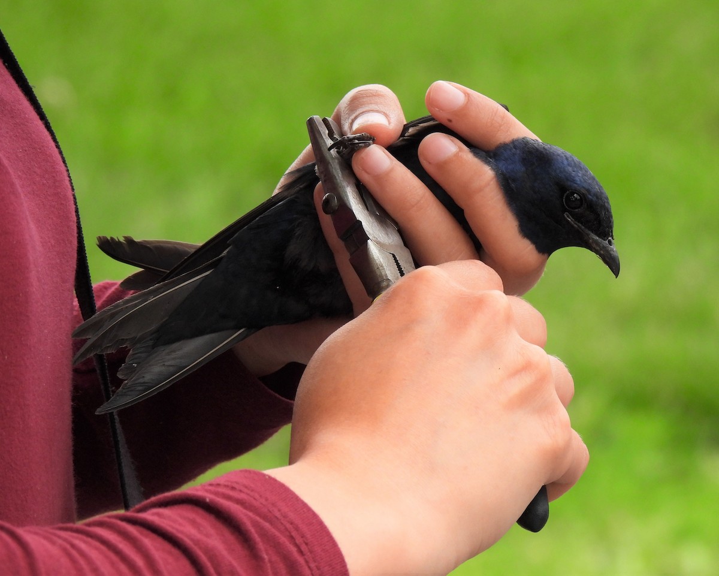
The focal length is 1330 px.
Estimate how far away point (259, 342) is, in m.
0.50
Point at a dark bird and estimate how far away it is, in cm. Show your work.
Pixel: (306, 267)
Endpoints: (78, 337), (591, 172)
Apparent size = sqrt((591 - 78)**2 + (337 - 172)**2) = 539 px
Real size ~ 19.5 cm
Depth = focal length * real size / apparent size = 1330 * 19.5 / 539 = 48.1 cm
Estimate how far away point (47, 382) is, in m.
0.39
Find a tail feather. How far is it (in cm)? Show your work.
Pixel: (168, 365)
Endpoints: (96, 411), (253, 329)
Apparent size = sqrt((253 - 96)**2 + (411 - 329)**2) = 177 px
Real size ~ 5.9 cm
Depth = focal length * real size / apparent size = 1330 * 5.9 / 177 = 44.3 cm
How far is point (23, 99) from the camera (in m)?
0.42
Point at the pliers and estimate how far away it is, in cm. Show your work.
Pixel: (373, 240)
Endpoints: (307, 121), (537, 530)
Apparent size = sqrt((537 - 307)**2 + (530 - 121)**2) = 469 px
Real size ~ 14.4 cm
Depth = focal length * real size / apparent size = 1330 * 14.4 / 469 = 40.8 cm
